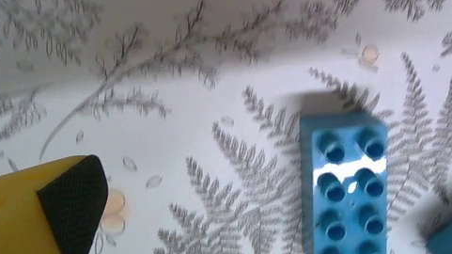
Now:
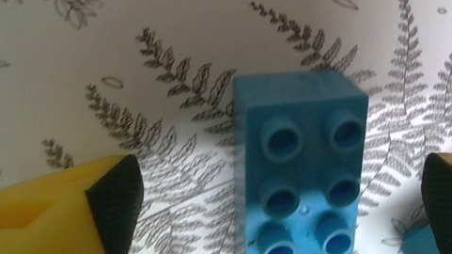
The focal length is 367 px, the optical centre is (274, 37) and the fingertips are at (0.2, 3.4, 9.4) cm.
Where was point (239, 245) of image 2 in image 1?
[305, 238]
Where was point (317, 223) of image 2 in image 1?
[360, 212]
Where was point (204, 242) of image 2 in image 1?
[282, 234]
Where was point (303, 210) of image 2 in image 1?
[351, 202]
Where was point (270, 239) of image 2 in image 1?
[329, 221]
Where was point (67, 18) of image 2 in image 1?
[204, 83]
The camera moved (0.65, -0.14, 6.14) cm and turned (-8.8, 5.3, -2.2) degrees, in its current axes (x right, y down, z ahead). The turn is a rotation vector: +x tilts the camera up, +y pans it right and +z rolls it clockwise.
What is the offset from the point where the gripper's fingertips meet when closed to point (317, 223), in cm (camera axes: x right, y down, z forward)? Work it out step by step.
Match in image 1: (360, 212)
Lens distortion: small
Without the rotation = (360, 212) rotated by (8.8, -5.3, 2.2) degrees = (316, 147)
Parallax in y = 147 - 223 = -76 px
Pixels from centre = 147 - 37 = 110 px
Depth = (focal length * move down - pixels from centre * move ahead) / parallax = (367 * (-0.14) - 110 * 6.14) / (-76) = (-51.38 - 675.4) / (-76) = -726.78 / (-76) = 9.6 cm
Right of the camera = (x - centre x) * depth / focal length = (317 - 274) * 9.6 / 367 = 1.1 cm
Down from the camera = (y - centre y) * depth / focal length = (223 - 37) * 9.6 / 367 = 4.9 cm
Offset = (right, down, depth) - fingertips = (1.1, 4.9, 9.6) - (0.2, 3.4, 9.4) = (0.9, 1.5, 0.2) cm
Between the fingers? maybe
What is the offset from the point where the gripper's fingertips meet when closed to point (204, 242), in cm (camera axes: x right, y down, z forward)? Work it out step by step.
Match in image 1: (282, 234)
Lens distortion: small
Without the rotation = (282, 234) rotated by (8.8, -5.3, 2.2) degrees = (242, 166)
Parallax in y = 166 - 242 = -76 px
Pixels from centre = 166 - 37 = 129 px
Depth = (focal length * move down - pixels from centre * move ahead) / parallax = (367 * (-0.14) - 129 * 6.14) / (-76) = (-51.38 - 792.06) / (-76) = -843.44 / (-76) = 11.1 cm
Right of the camera = (x - centre x) * depth / focal length = (204 - 274) * 11.1 / 367 = -2.1 cm
Down from the camera = (y - centre y) * depth / focal length = (242 - 37) * 11.1 / 367 = 6.2 cm
Offset = (right, down, depth) - fingertips = (-2.1, 6.2, 11.1) - (0.2, 3.4, 9.4) = (-2.3, 2.8, 1.7) cm
Between the fingers? no
